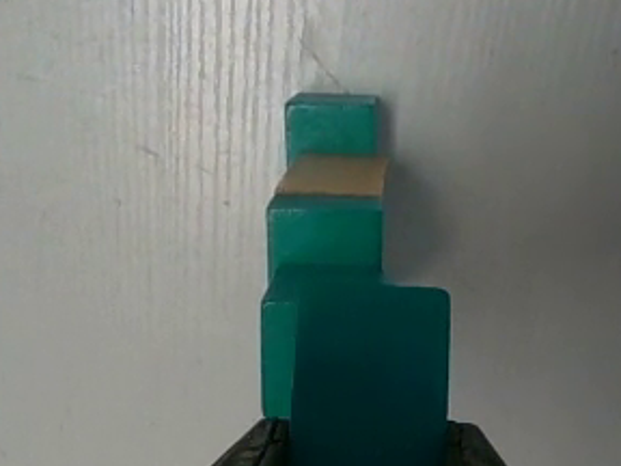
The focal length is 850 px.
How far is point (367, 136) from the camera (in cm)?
23.8
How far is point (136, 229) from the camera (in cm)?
27.2
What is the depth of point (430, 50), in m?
0.249
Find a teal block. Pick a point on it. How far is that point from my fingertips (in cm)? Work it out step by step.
Where the fingertips would meet: at (369, 442), depth: about 14.9 cm
Teal block: at (326, 124), depth: about 23.6 cm
Ahead = object depth - fingertip depth = 23.6 - 14.9 = 8.7 cm
Right of the fingertips: about -1.5 cm
Down from the fingertips: about -7.9 cm
Straight-line distance = sqrt(ahead^2 + right^2 + down^2) = sqrt(8.7^2 + (-1.5)^2 + (-7.9)^2) = 11.8 cm
